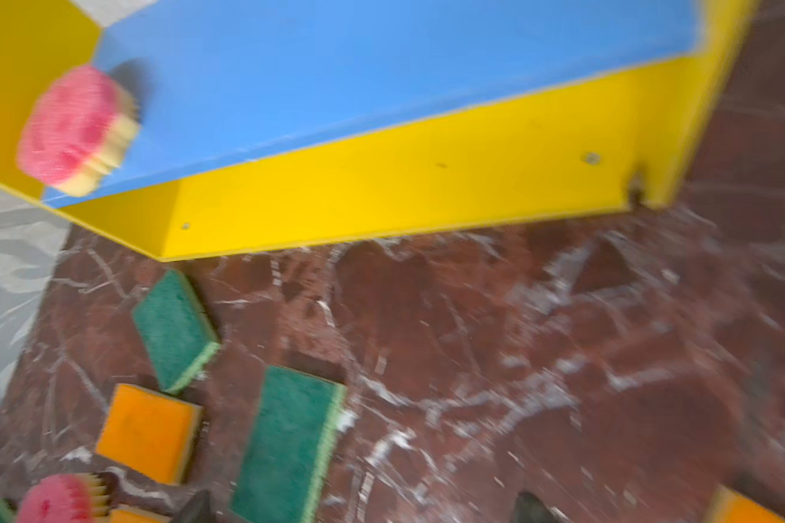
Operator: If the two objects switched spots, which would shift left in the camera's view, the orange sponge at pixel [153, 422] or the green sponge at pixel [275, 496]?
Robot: the green sponge
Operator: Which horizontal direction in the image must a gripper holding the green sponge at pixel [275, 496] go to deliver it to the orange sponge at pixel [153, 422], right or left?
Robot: left
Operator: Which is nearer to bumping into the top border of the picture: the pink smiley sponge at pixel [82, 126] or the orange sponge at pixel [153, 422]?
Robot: the pink smiley sponge
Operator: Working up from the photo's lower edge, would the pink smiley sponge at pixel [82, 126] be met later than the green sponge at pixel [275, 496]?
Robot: yes
